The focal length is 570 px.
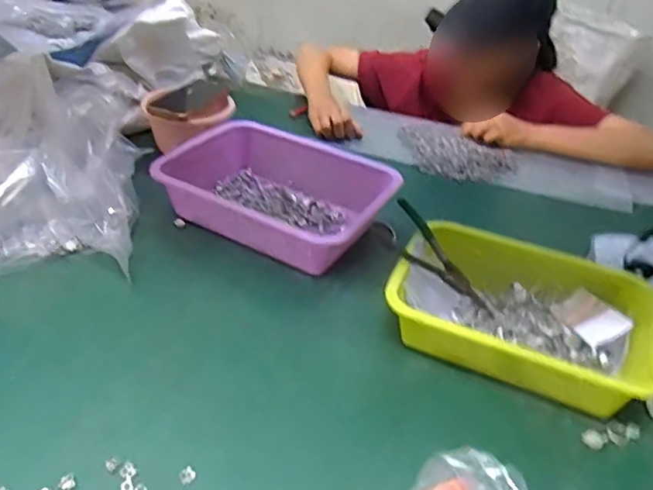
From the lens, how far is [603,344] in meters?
0.632

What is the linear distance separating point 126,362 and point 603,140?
2.901 ft

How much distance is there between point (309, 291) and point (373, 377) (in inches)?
5.77

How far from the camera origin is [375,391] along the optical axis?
0.609 metres

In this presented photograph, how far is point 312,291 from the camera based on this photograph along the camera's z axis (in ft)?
2.356

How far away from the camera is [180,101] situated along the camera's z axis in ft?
3.531

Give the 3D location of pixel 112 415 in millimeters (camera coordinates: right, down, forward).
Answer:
(-207, 166, 542)

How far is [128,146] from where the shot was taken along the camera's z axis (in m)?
0.905

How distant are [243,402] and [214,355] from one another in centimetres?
7.5

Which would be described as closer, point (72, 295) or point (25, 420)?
point (25, 420)

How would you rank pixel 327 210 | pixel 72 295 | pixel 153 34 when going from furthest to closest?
pixel 153 34, pixel 327 210, pixel 72 295

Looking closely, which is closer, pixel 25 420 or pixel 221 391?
pixel 25 420

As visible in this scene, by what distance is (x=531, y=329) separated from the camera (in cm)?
64.5

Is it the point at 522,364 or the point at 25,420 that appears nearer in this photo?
the point at 25,420

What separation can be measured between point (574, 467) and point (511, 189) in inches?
21.20

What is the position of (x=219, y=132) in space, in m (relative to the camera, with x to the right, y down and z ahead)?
(-0.166, -0.175, 0.878)

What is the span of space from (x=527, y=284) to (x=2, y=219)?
650 millimetres

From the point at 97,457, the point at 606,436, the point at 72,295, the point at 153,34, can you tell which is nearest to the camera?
the point at 97,457

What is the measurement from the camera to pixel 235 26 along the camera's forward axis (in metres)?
2.145

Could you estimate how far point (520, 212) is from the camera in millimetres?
993

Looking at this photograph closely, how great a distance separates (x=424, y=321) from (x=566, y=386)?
0.150 metres

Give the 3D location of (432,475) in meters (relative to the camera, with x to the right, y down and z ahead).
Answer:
(0.074, 0.163, 0.412)

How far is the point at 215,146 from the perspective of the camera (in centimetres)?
86.4
